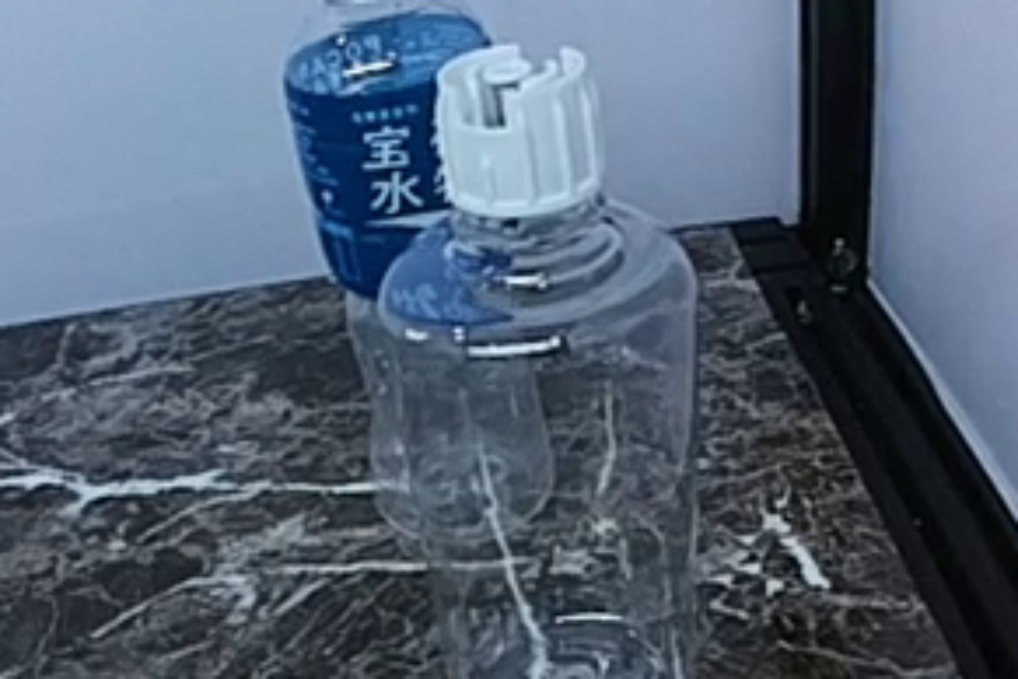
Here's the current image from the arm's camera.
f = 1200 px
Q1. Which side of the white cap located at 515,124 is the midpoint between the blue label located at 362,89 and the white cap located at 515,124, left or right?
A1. left

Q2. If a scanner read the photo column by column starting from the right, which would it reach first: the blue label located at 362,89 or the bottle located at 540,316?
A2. the bottle

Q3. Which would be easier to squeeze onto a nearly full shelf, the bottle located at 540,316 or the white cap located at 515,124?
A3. the white cap

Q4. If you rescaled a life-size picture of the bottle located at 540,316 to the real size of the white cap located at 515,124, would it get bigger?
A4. no

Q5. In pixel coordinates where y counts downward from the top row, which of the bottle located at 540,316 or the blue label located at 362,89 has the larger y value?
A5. the bottle

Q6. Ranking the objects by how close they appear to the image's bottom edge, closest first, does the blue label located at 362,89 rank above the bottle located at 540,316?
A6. no

